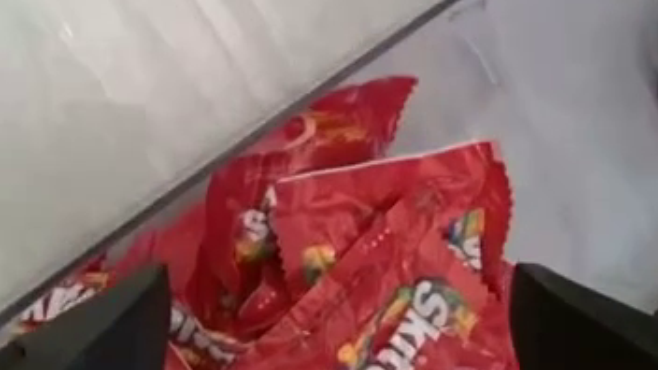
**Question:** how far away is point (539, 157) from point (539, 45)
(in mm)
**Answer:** Point (539, 45) and point (539, 157) are 47 mm apart.

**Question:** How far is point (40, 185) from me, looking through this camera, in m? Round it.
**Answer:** The camera sees point (40, 185) at a depth of 0.20 m.

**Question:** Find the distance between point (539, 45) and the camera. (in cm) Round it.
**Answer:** Relative to the camera, point (539, 45) sits at a depth of 26 cm.

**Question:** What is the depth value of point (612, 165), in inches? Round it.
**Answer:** The distance from the camera to point (612, 165) is 11 in.

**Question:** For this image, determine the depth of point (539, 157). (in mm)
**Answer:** The camera sees point (539, 157) at a depth of 263 mm.

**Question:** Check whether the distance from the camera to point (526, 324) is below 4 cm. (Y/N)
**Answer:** N

